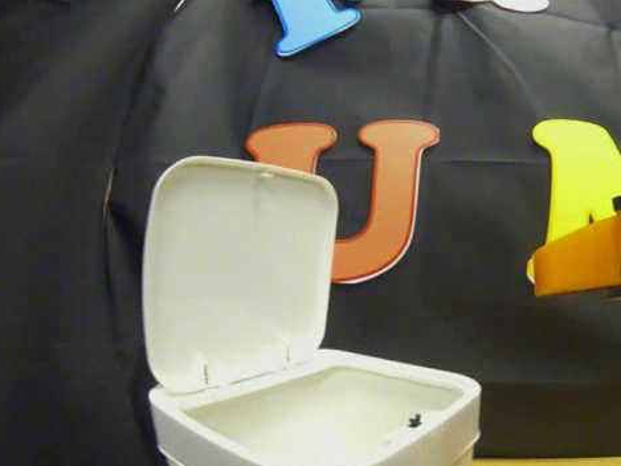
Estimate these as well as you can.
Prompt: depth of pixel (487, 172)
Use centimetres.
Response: about 61.3 cm

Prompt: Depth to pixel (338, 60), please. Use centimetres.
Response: about 74.2 cm

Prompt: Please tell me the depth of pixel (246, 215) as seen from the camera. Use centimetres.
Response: about 34.3 cm

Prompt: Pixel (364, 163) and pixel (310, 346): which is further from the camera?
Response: pixel (364, 163)

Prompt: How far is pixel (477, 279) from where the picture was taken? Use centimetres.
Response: about 58.7 cm

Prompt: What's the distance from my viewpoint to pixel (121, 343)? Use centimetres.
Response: about 70.3 cm

